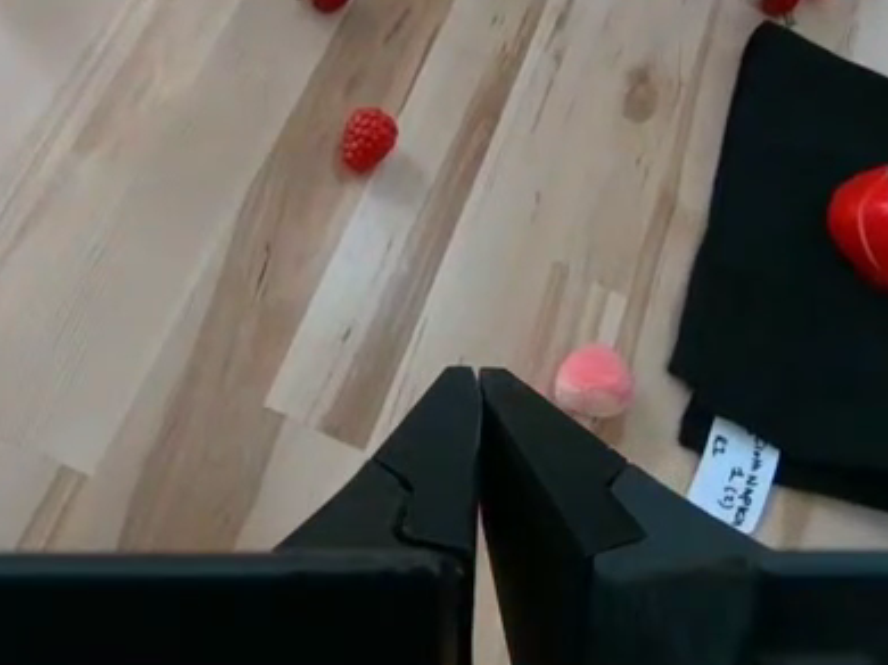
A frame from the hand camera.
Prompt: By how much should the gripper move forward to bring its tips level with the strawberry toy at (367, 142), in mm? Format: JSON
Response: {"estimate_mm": 219}

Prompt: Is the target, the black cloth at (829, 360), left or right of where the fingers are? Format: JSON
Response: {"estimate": "right"}

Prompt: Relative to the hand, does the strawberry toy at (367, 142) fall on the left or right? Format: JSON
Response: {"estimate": "left"}

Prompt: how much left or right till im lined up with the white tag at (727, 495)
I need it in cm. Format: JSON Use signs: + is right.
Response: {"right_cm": 13}

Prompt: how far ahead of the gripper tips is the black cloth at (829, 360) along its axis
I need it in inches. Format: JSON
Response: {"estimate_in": 9}

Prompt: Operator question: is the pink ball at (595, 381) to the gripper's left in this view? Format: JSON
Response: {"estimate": false}

